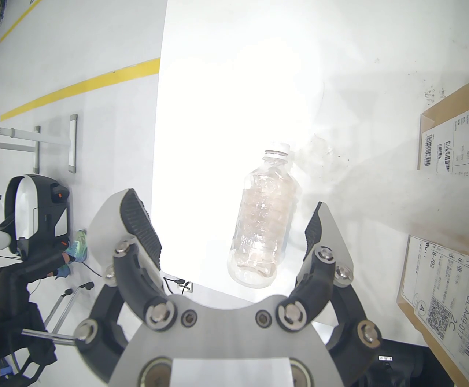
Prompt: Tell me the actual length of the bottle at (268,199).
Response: 0.180 m

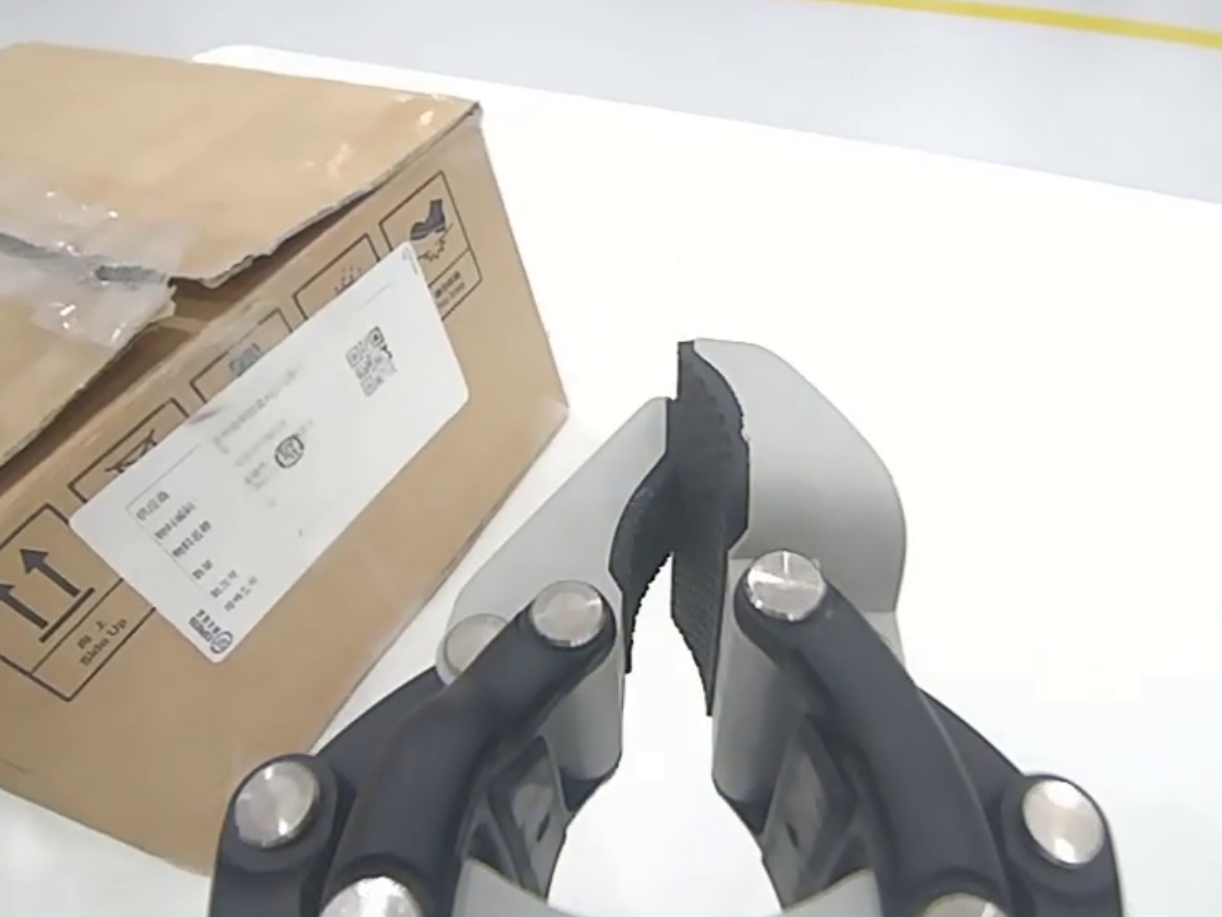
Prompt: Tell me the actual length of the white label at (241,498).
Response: 0.126 m

